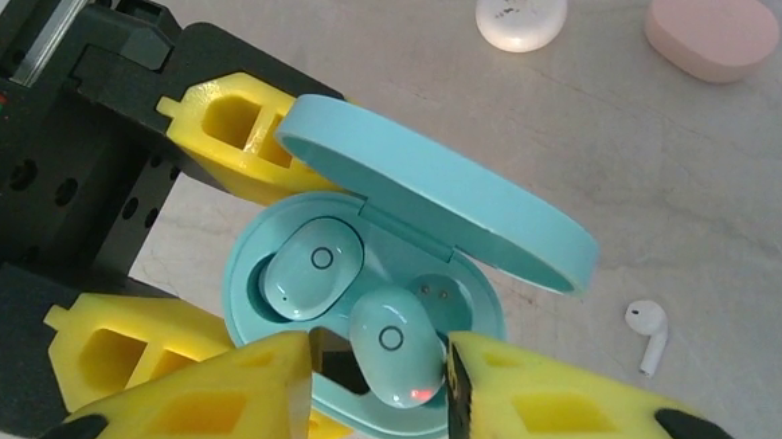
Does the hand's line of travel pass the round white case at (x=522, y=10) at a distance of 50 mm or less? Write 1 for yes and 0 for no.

0

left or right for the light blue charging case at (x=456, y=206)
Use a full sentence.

Relative to my fingers, the light blue charging case at (x=456, y=206) is on my right.

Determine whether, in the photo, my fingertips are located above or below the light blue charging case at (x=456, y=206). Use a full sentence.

In the photo, the fingertips are below the light blue charging case at (x=456, y=206).

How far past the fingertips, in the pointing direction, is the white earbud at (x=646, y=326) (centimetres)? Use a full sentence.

Along the gripper's pointing direction, the white earbud at (x=646, y=326) lies ahead of the fingertips by 11.1 cm.

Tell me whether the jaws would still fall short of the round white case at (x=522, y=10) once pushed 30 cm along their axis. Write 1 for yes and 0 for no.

0

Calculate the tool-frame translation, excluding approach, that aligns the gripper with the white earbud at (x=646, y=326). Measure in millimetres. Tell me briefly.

The gripper should go 123 mm right and 99 mm down.

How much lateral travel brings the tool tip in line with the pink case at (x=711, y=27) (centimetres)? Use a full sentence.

With respect to the gripper tips, the lateral displacement of the pink case at (x=711, y=27) is 16.4 cm right.

